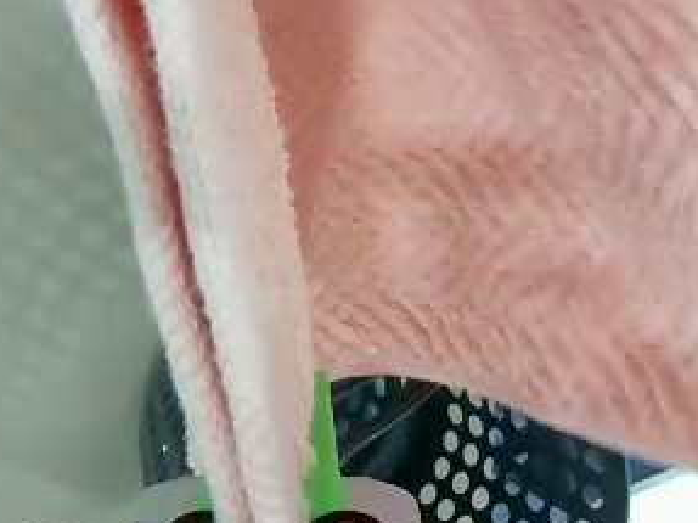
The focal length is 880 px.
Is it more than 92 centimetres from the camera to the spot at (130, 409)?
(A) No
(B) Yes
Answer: A
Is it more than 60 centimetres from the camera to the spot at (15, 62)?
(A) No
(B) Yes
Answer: A
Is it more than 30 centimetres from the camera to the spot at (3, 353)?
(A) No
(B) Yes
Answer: B
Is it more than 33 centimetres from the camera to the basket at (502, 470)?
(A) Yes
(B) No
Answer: A
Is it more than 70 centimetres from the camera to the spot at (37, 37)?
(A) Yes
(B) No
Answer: B
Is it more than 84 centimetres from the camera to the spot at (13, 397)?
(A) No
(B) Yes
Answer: A
